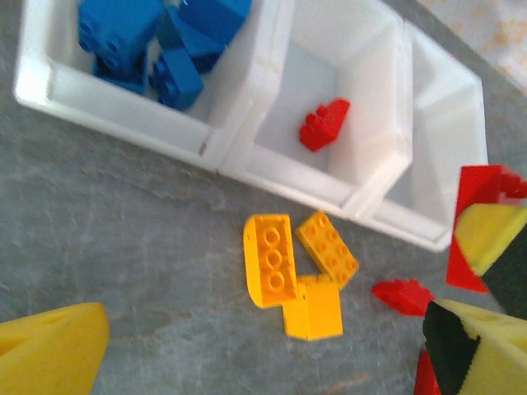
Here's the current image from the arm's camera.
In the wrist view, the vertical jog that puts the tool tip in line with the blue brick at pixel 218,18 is 0.087 m up.
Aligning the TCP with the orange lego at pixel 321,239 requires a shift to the right.
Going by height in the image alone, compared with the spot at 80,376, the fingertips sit higher.
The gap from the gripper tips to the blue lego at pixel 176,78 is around 0.176 m.
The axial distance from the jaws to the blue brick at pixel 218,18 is 0.181 m.
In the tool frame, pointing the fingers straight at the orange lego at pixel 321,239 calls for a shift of 0.049 m to the right and 0.080 m down.
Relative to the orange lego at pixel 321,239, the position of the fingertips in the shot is lower.
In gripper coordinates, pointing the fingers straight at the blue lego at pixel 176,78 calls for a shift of 0.059 m to the left and 0.050 m up.
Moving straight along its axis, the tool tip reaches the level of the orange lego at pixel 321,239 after 0.165 m.
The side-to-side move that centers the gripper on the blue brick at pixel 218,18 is 0.032 m to the left.
